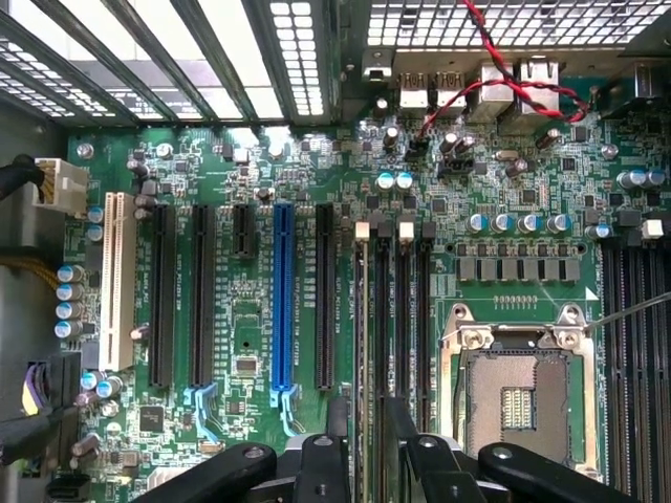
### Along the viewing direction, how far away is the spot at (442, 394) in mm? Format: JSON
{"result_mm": 204}

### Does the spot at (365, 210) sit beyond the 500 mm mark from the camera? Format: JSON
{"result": false}

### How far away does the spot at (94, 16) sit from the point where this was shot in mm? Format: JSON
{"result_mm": 128}

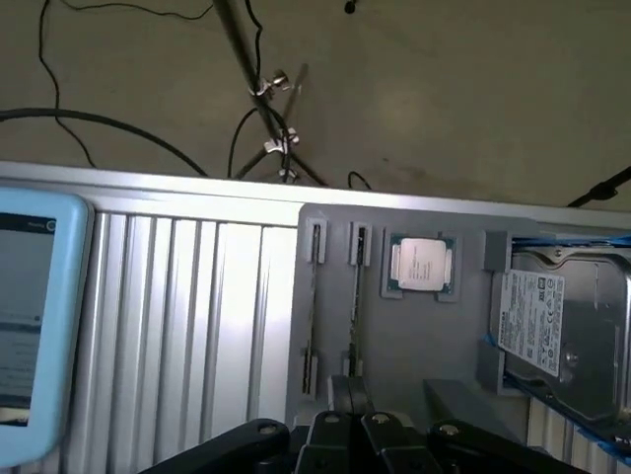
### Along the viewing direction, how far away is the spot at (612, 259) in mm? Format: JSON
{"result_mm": 200}

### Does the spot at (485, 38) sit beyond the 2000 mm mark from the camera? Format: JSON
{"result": false}

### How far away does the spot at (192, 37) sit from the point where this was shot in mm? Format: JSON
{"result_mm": 1201}

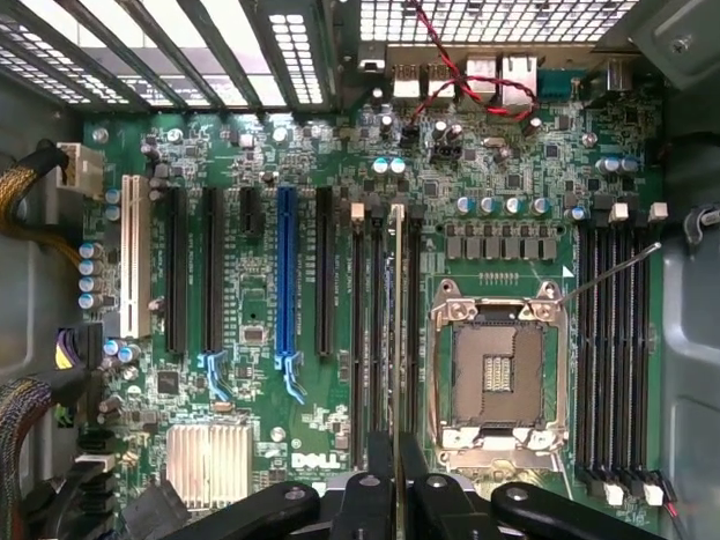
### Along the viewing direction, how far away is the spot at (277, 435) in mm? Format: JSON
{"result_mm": 249}

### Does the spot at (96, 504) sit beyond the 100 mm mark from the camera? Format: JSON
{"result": true}

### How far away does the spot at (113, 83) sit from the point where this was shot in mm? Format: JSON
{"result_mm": 216}

